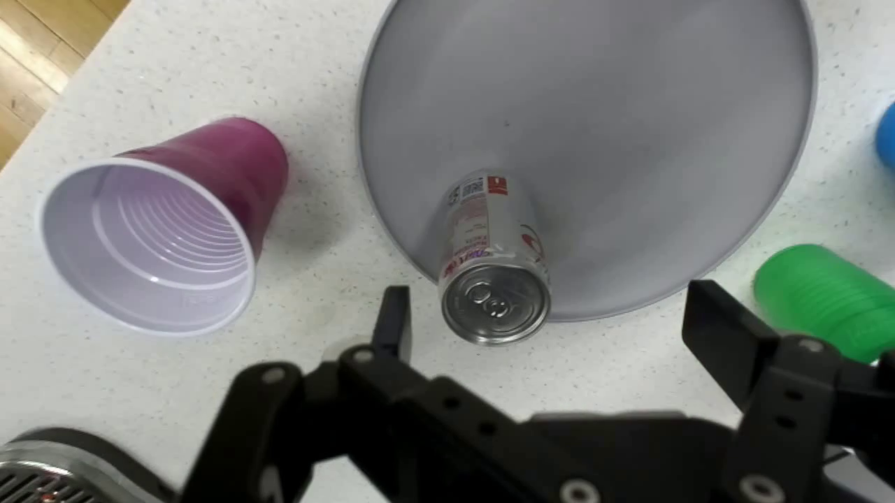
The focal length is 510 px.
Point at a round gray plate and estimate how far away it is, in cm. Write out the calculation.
Location: (629, 140)
Edge pixels: (360, 161), (798, 161)
Size in pixels = 798 − 360 = 438 px
Real size ≈ 26.6 cm
Distance = focal length × real size / size in pixels = 510 × 26.6 / 438 = 31.0 cm
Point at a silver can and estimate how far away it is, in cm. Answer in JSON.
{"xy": [493, 241], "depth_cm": 24.9}
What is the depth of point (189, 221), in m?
0.301
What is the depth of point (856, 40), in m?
0.288
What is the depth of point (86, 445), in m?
0.449
